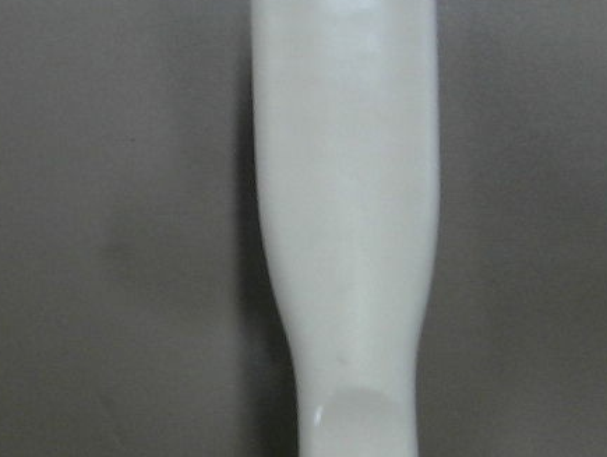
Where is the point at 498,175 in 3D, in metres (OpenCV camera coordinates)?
(0.073, -0.020, 0.241)

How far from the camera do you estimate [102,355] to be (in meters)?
0.25

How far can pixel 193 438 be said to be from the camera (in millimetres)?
250

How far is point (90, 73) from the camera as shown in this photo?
0.804 feet

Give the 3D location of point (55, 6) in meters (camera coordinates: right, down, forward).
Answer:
(-0.096, -0.086, 0.244)

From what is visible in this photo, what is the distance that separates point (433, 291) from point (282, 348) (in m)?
0.06

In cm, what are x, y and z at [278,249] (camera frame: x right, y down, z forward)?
(-0.5, 0.4, 13.8)

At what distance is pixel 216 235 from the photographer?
246 millimetres

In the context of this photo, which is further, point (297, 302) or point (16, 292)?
point (16, 292)

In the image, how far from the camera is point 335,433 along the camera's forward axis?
13.4 cm

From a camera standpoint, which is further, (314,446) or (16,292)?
(16,292)

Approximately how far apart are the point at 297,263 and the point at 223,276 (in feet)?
0.38

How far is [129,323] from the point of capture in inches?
9.79

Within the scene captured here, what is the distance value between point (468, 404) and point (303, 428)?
5.01 inches

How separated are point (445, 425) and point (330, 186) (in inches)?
5.78

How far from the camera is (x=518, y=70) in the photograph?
9.42 inches

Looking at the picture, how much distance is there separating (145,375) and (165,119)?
9.8 centimetres

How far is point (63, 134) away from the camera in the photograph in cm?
24.6

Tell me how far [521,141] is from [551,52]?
0.04 meters

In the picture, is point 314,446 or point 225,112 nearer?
point 314,446

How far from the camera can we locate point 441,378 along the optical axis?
9.66 inches
